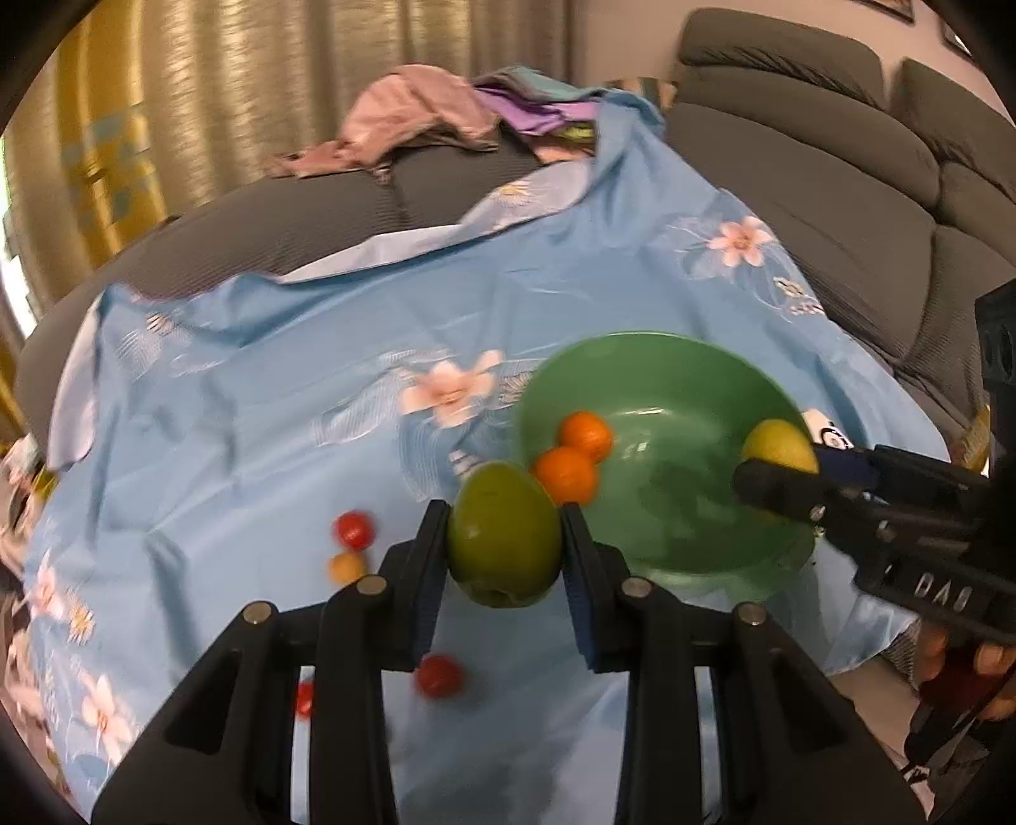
To reach the blue floral cloth near 220,422, the green fruit near 502,525 would have to move horizontally in the image, toward the left.
Left/right direction to push the green bowl near 679,402 to the green fruit near 502,525: left.
If the robot picked up the blue floral cloth near 220,422, it would carry it to the yellow fruit near 778,442 by moving it to the right in the frame.
depth from camera, the blue floral cloth near 220,422 vs the green fruit near 502,525: farther
toward the yellow fruit near 778,442, the camera-relative depth direction for the blue floral cloth near 220,422: closer
Judged by distance to the camera, the green bowl near 679,402 versus the yellow fruit near 778,442 is farther.
